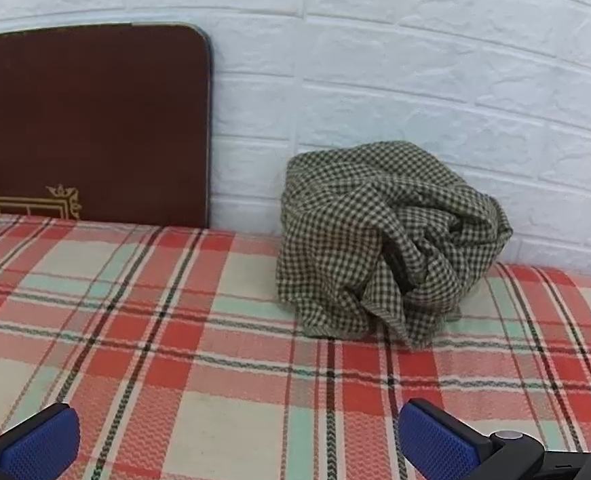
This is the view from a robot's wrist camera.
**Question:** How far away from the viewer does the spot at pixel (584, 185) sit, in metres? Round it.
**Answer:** 0.57 m

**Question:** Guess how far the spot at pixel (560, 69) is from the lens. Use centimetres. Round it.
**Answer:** 52 cm

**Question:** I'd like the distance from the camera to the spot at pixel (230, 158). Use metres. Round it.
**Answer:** 0.59 m

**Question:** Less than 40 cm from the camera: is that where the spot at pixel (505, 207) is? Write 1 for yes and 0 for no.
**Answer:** 0

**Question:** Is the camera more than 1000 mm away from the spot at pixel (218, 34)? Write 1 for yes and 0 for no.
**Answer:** 0

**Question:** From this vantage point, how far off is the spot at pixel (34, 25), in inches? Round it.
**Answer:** 21 in

